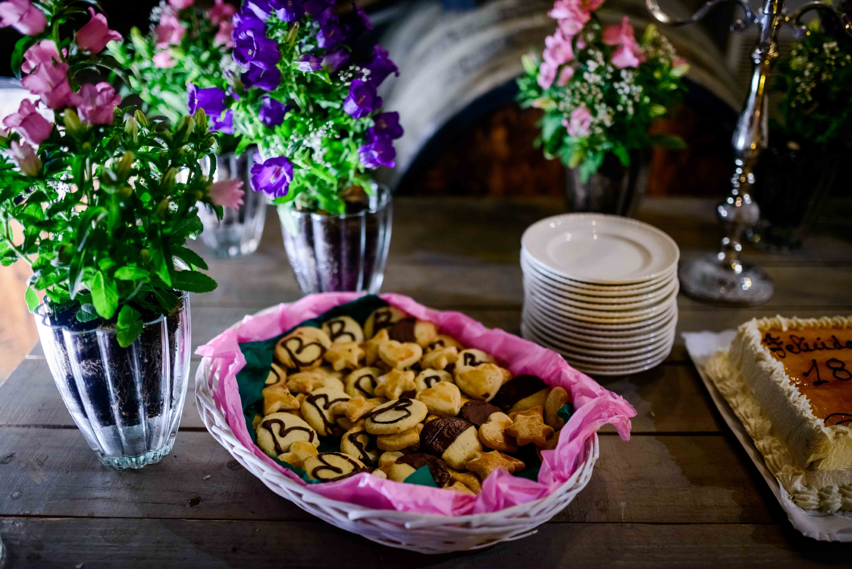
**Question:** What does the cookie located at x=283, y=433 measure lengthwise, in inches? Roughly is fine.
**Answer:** 2 inches.

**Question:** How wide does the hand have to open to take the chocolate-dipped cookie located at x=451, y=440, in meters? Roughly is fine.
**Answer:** 0.04 meters.

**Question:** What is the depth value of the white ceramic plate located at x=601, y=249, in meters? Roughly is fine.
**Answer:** 1.04 meters.

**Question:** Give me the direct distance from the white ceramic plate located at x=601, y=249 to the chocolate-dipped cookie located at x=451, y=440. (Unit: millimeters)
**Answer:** 360 millimeters.

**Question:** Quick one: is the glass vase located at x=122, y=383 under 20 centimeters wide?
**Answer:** Yes.

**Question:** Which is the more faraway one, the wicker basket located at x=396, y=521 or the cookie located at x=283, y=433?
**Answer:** The cookie.

